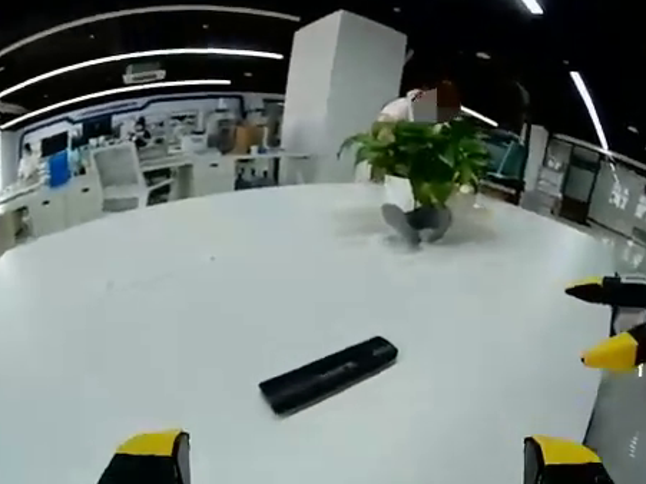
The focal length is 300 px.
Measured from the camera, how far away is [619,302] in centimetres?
20.0

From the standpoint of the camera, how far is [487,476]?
0.534 feet

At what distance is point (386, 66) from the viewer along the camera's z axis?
296.1 cm

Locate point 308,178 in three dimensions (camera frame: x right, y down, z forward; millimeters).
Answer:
(-160, -680, 3189)

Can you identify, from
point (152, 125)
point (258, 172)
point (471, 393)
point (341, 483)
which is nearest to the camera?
point (341, 483)

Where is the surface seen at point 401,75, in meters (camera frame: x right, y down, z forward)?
(0.834, -1.980, 3.072)

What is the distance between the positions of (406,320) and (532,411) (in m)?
0.201

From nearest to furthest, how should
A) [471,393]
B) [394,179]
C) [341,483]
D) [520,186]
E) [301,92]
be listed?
[341,483] → [471,393] → [394,179] → [520,186] → [301,92]

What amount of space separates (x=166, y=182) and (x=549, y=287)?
212.0cm

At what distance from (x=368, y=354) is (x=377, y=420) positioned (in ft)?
0.261

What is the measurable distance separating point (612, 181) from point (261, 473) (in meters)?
6.574

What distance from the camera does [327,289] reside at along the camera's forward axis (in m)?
0.446

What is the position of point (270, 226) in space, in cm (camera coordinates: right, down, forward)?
(-12.5, -3.7, 71.0)

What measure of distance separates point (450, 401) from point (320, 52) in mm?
3451

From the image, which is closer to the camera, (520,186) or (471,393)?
(471,393)

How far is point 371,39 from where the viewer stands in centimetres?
276.1

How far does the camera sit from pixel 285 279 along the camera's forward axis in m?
0.470

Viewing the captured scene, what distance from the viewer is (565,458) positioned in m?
0.055

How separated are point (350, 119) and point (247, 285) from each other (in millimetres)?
2949

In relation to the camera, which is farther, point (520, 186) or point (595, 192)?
point (595, 192)

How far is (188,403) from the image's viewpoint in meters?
0.236

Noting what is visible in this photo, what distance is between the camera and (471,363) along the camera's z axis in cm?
29.8

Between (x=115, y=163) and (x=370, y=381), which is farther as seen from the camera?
(x=115, y=163)
